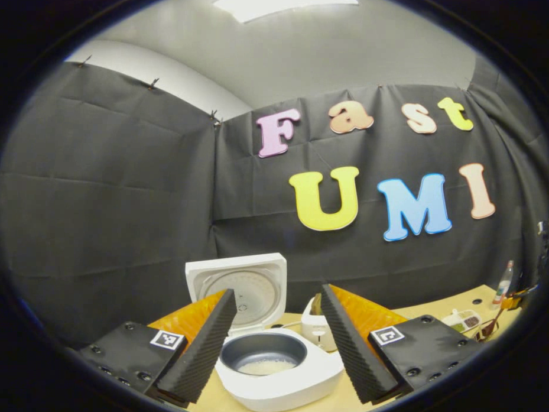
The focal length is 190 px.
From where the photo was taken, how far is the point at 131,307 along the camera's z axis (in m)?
0.556

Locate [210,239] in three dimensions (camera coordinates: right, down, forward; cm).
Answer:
(-42.2, 24.6, 116.9)

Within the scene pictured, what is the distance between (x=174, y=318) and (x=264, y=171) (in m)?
1.062

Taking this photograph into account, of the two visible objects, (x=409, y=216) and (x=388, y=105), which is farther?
(x=388, y=105)

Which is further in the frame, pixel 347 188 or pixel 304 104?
pixel 304 104

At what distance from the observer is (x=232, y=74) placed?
199.4cm

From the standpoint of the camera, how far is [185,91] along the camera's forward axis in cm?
166.2

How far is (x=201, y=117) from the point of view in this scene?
125.0 cm

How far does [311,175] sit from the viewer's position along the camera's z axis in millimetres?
953

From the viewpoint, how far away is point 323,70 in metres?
1.749

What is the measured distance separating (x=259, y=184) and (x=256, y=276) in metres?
0.732

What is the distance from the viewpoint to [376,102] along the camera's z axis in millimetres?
834

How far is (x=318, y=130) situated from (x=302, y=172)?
12.35 inches

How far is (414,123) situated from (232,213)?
1233 millimetres

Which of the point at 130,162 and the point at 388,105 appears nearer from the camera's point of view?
the point at 130,162

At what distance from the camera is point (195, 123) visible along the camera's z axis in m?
1.191

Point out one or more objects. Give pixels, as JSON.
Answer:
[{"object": "rice cooker", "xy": [278, 376]}]

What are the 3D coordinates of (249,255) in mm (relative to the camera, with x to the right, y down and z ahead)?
(-144, 317, 1034)
